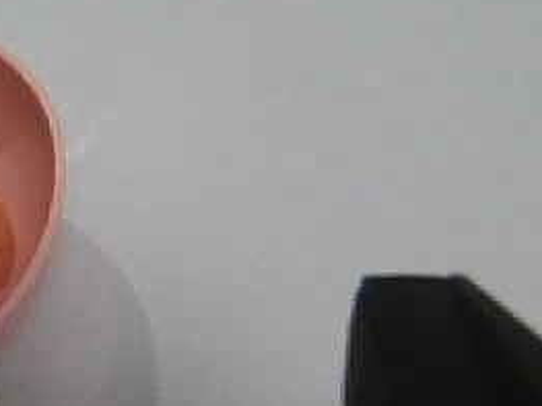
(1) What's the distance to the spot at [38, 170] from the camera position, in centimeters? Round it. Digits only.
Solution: 32
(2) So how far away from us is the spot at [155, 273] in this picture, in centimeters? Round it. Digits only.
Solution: 34
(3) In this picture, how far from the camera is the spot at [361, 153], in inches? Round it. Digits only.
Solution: 15
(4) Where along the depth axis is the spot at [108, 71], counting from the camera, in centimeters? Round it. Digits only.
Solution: 38
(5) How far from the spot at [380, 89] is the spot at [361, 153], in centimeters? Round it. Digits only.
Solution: 3
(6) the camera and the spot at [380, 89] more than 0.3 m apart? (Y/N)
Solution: Y
